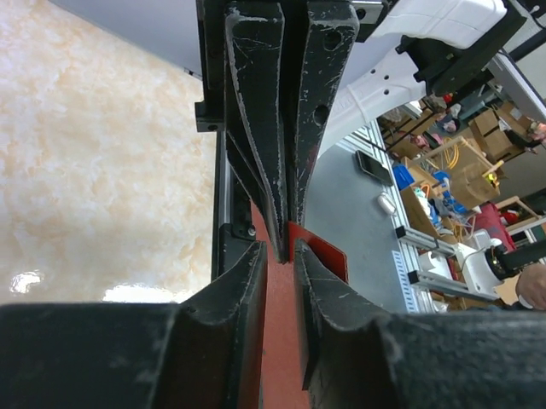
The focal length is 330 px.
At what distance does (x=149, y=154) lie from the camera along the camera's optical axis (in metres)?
0.518

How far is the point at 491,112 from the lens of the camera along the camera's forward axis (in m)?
3.925

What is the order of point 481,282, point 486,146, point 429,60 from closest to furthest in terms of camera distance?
point 429,60
point 481,282
point 486,146

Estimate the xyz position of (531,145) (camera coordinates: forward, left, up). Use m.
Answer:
(3.482, -2.682, 0.632)

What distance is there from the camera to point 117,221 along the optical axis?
1.430 ft

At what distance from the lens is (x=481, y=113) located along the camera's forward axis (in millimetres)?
4049

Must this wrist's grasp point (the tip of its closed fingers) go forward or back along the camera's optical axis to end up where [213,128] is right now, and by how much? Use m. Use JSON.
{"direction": "forward", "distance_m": 0.057}

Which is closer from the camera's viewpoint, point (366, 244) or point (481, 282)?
point (366, 244)

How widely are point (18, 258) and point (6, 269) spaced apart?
0.58 inches

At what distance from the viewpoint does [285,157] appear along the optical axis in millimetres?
162

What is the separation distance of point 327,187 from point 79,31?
1.820 feet

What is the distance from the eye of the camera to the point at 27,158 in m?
0.402

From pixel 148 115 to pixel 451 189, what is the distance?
2888mm

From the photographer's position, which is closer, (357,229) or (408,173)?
(357,229)

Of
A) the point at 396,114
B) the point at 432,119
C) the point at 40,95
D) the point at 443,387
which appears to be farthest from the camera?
the point at 432,119

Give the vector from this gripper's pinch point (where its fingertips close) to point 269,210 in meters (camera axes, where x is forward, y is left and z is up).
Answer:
(0.025, 0.005, 0.016)

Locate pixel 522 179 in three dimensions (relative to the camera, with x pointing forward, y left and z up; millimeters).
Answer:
(3755, -2794, 293)

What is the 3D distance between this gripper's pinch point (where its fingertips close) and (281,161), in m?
0.042

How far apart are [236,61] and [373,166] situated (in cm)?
86.7

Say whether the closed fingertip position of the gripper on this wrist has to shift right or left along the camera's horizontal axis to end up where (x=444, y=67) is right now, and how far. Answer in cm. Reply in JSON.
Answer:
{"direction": "right", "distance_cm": 20.0}

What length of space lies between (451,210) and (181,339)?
321.0 centimetres

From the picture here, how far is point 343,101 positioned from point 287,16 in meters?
0.343

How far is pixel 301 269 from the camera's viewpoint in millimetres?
106

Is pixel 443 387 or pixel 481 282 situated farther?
pixel 481 282

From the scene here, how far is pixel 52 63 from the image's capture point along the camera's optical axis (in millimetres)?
484

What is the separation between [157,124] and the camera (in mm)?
554

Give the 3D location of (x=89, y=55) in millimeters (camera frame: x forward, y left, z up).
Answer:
(531, 303, 241)
